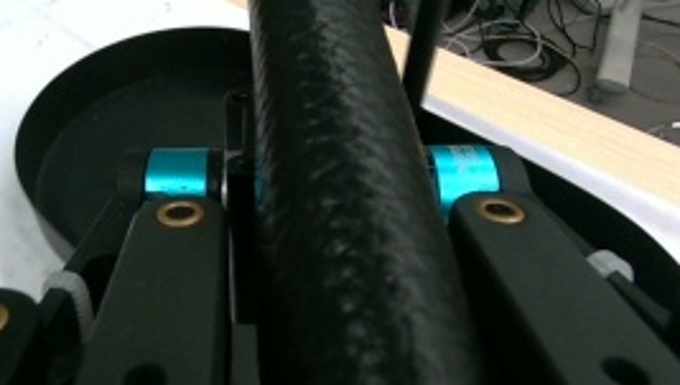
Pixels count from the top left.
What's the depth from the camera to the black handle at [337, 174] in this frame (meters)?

The black handle at [337, 174] has a depth from the camera of 0.074 m.

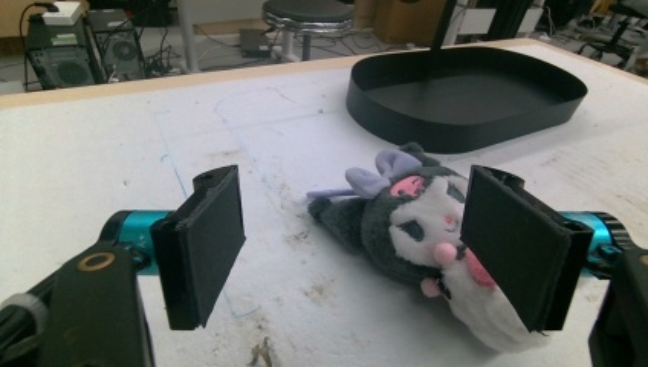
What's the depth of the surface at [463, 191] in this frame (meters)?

The surface at [463, 191] has a depth from the camera of 0.169 m.

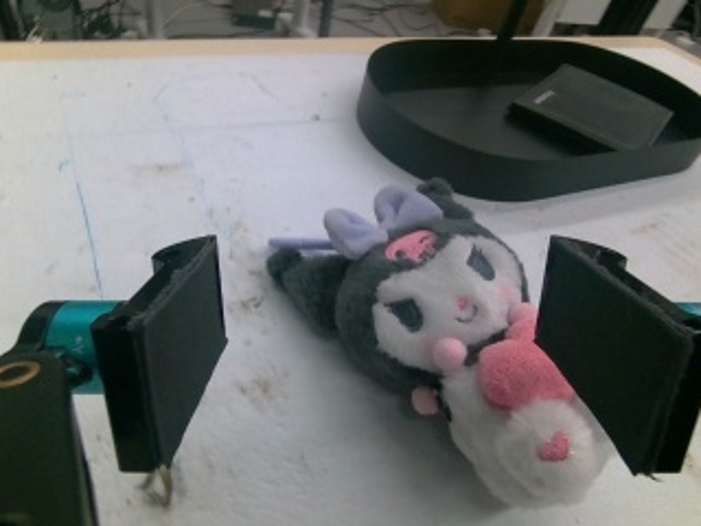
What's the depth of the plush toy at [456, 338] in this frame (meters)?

The plush toy at [456, 338] has a depth from the camera of 0.148 m.

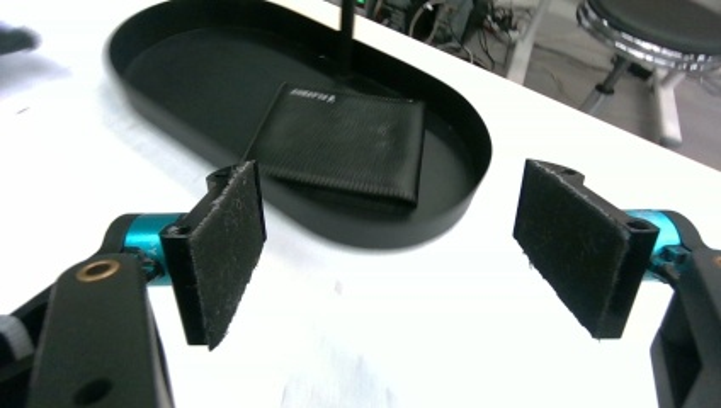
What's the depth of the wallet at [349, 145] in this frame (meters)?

The wallet at [349, 145] has a depth from the camera of 0.245 m.

